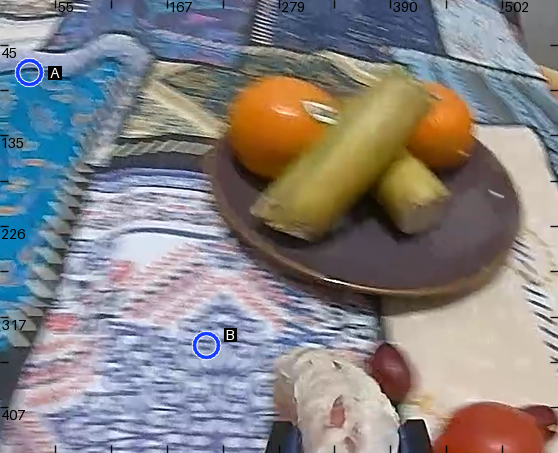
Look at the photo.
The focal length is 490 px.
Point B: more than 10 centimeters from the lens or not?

yes

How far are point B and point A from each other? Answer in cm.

about 29.0 centimeters

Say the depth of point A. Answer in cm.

about 35.7 centimeters

